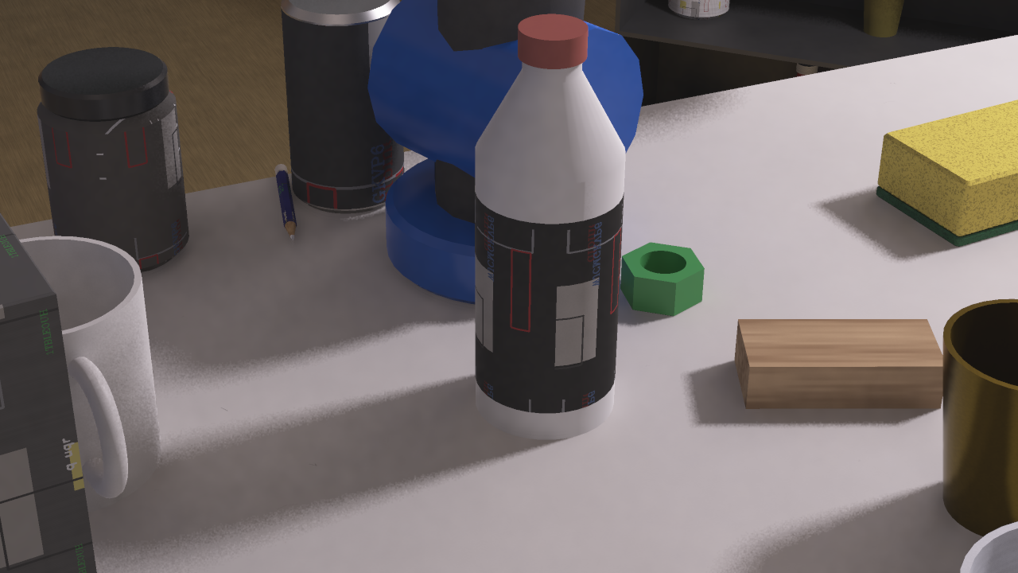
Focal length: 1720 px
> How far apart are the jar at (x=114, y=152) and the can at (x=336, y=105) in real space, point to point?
roughly 0.131 metres
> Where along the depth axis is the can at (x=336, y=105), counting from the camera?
roughly 0.954 metres
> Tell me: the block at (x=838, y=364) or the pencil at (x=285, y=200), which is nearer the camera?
the block
